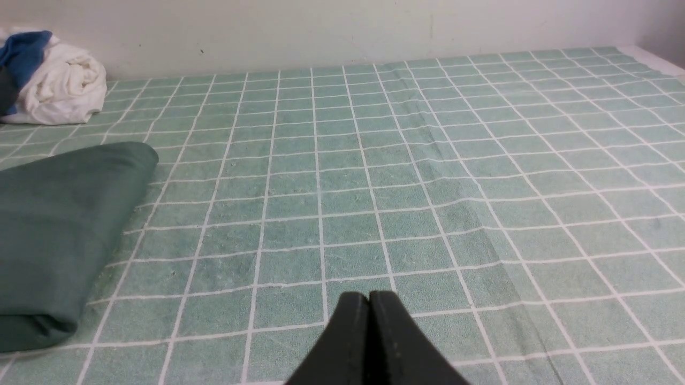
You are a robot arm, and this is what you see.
How much more remote from the camera is the point at (76, 202) than the point at (58, 312)? I need it in mm. No need to be exact. Tell me briefly. Answer: 86mm behind.
Distance of the point at (610, 237) from the lens? I need it in mm. No need to be exact. Tell me briefly. Answer: 377mm, roughly.
Next: the point at (190, 261) or the point at (564, 316), which is closer to the camera? Tell me briefly. Answer: The closer one is the point at (564, 316).
does the camera sit more than 200mm from the point at (139, 266) Answer: yes
How far off is the point at (84, 316) from whoever took this picture? I need it in mm. No need to be exact. Tell me briefly. Answer: I'd estimate 328mm.
Judging from the image, how far is the point at (564, 316) from the point at (610, 237)? I need it in mm. No need to be exact. Tell me briefly. Answer: Roughly 103mm in a straight line.
What is the distance between the point at (76, 202) and the point at (190, 261), measured point to point? I need it in mm. No need to be exact. Tell me briefly. Answer: 101mm
